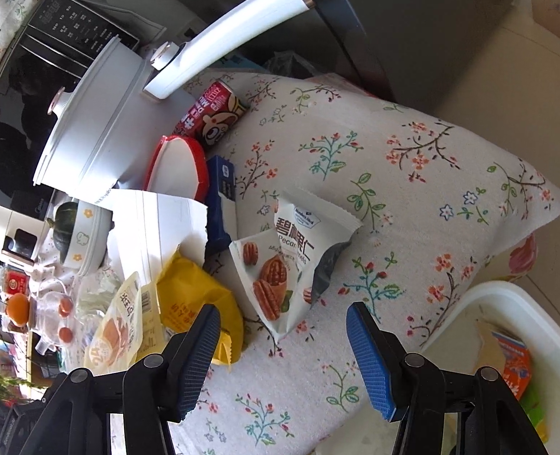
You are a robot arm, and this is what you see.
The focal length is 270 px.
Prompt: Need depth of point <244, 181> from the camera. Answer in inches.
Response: ~9.6 inches

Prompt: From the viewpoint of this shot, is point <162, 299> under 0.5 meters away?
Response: yes

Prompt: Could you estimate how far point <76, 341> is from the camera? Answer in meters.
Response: ~0.429 meters

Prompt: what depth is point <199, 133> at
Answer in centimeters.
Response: ~26.4 centimeters

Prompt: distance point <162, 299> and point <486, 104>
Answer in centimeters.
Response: ~62.2 centimeters

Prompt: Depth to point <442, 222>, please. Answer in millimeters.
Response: ~137 millimeters

